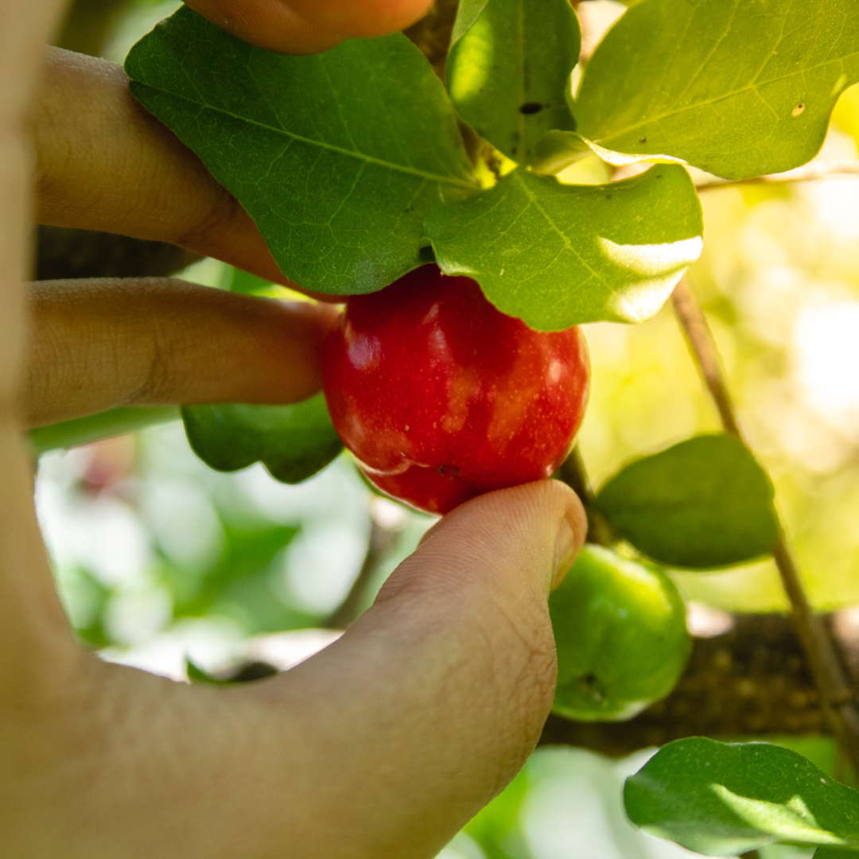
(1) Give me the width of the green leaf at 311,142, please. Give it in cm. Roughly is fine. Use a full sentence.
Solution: For the green leaf at 311,142, the width is 2 centimeters.
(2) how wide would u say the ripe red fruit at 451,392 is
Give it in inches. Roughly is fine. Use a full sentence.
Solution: Measured across, the ripe red fruit at 451,392 comes to 1 inch.
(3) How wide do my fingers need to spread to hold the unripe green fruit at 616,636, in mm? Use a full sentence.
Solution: Edge to edge, the unripe green fruit at 616,636 spans 17 millimeters.
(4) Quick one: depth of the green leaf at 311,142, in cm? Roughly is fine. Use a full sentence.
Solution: Seen from the camera, the green leaf at 311,142 lies at a depth of 11 centimeters.
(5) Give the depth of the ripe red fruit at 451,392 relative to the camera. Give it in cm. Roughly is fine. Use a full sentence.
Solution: From the lens, the ripe red fruit at 451,392 is about 11 centimeters away.
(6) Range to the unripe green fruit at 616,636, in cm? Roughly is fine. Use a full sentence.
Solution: The unripe green fruit at 616,636 lies at roughly 13 centimeters from the camera.
